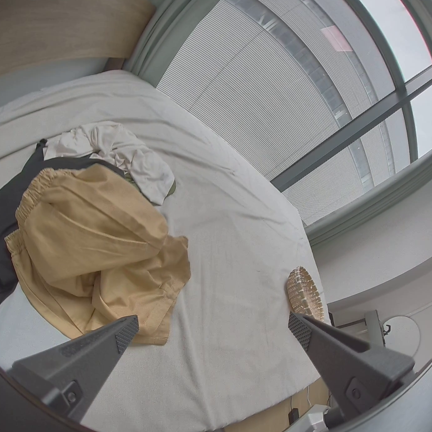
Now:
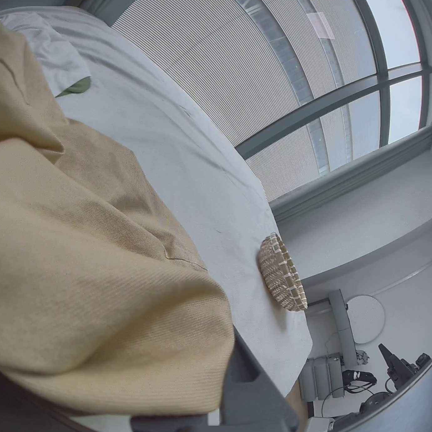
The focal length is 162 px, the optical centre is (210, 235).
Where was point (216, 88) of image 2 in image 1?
[252, 133]
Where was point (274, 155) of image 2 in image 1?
[308, 185]
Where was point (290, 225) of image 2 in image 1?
[328, 247]
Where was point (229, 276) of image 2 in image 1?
[263, 299]
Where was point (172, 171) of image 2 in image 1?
[229, 236]
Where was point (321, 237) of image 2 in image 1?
[358, 259]
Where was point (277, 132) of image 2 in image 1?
[308, 165]
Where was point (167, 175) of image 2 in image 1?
[227, 241]
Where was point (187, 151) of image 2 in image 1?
[236, 215]
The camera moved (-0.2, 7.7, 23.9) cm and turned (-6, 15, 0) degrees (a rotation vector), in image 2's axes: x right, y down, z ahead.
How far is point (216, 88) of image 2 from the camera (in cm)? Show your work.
Match in image 1: (252, 133)
Lens distortion: too large to triangulate
Estimated depth ≈ 89.0 cm
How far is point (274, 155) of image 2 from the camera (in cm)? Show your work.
Match in image 1: (308, 185)
Lens distortion: too large to triangulate
Estimated depth ≈ 130.4 cm
